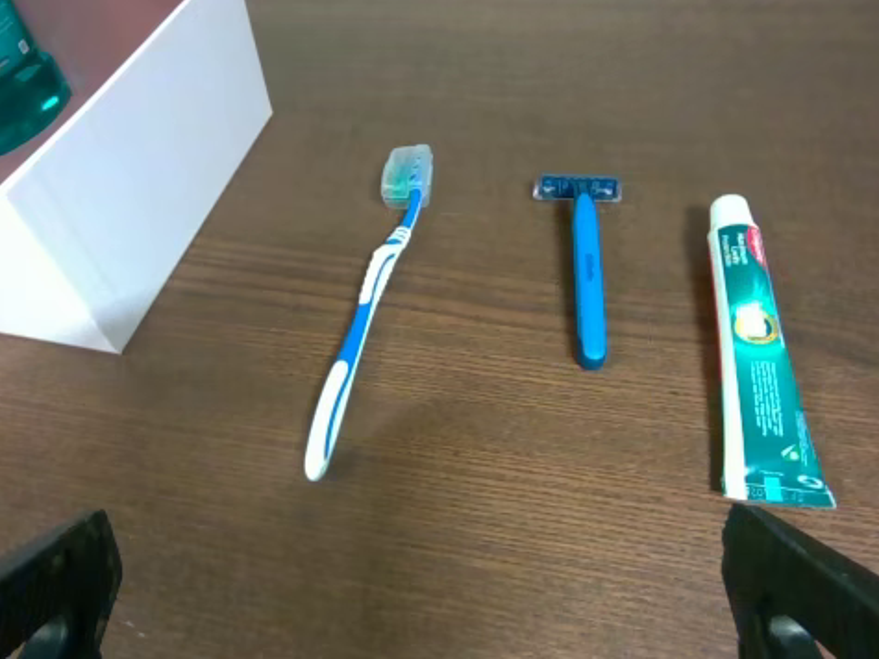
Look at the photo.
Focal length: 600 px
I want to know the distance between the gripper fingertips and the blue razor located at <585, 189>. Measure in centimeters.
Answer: 25.3 centimeters
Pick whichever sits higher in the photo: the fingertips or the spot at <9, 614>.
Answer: the fingertips
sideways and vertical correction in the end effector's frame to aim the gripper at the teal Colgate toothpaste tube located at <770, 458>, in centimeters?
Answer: 12.7 centimeters right; 5.8 centimeters down
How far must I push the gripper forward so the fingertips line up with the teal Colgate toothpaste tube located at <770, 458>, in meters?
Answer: 0.099 meters
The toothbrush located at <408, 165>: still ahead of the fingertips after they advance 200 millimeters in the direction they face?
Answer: yes
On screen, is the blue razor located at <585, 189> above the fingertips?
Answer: yes
